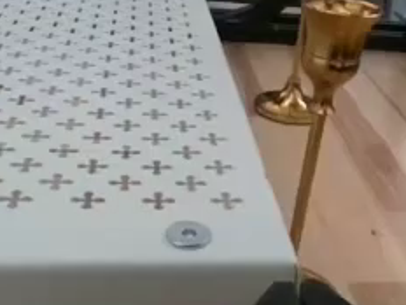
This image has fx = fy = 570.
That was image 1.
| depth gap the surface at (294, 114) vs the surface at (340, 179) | 9.0 cm |
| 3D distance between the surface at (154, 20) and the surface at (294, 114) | 28.5 cm |
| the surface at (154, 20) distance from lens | 27.4 cm |
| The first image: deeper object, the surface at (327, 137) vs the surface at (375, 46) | the surface at (375, 46) |
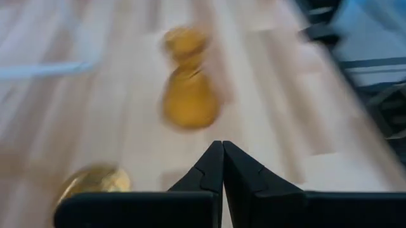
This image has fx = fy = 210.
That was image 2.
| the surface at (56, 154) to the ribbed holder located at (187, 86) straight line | 16.0 cm |
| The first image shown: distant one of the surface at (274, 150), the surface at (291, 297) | the surface at (274, 150) |
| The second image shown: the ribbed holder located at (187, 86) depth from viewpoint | 20.9 cm |
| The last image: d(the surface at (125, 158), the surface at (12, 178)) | 11.2 cm |
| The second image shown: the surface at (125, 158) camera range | 21.6 cm |
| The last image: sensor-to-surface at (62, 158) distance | 21.6 cm |
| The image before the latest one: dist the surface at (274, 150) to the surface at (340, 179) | 6.4 cm |
